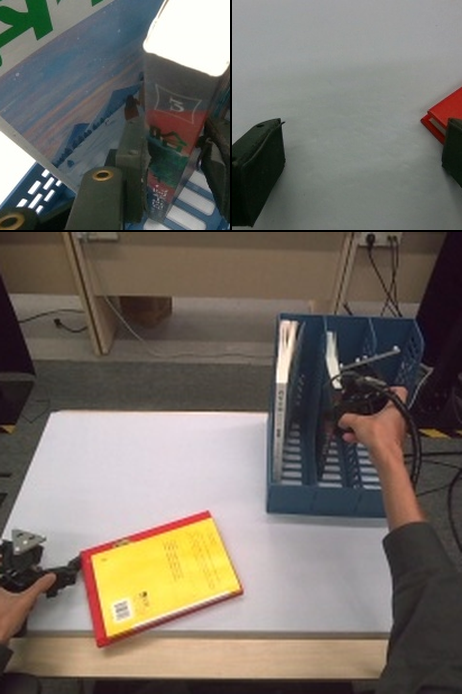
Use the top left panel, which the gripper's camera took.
what depth is the spot at (22, 55) at

~120 millimetres

How far away from the viewer does the spot at (53, 82) sit?

~142 millimetres

what depth is the spot at (24, 91) at

~131 millimetres

Tell me the distance from the viewpoint to the spot at (45, 46).

~125 millimetres

What distance is the spot at (66, 87) from the camera at?

~152 millimetres

